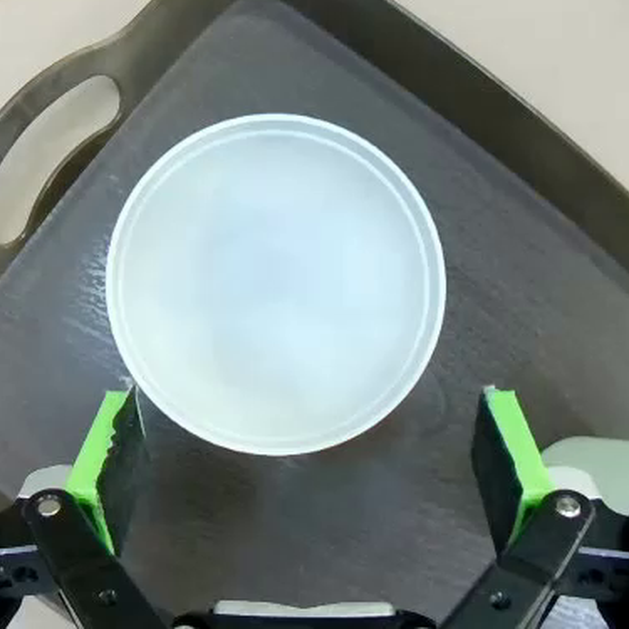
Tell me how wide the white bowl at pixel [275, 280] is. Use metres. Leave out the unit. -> 0.114
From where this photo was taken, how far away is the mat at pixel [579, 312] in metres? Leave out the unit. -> 0.270
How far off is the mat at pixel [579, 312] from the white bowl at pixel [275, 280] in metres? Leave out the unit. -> 0.147
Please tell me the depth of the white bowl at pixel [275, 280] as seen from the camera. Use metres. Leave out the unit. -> 0.242
